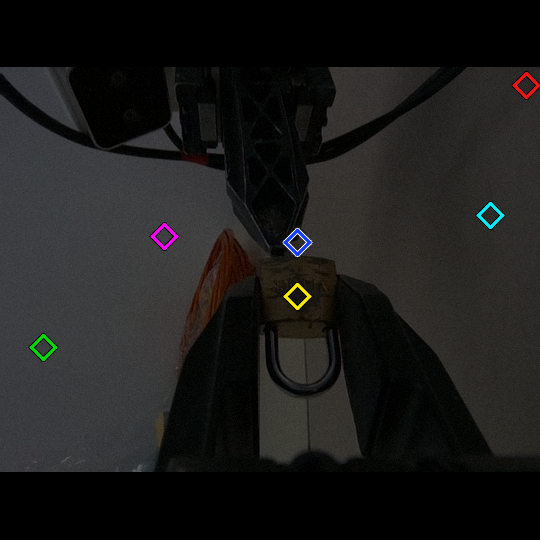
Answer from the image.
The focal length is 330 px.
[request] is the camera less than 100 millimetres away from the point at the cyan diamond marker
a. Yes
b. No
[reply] b
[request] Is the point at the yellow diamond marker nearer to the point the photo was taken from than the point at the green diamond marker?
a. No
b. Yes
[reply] b
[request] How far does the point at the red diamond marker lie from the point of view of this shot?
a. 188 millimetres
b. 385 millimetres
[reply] a
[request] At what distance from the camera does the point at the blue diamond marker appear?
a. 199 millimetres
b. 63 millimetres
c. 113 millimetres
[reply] c
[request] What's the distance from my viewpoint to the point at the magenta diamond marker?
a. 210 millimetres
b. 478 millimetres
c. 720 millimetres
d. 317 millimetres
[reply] c
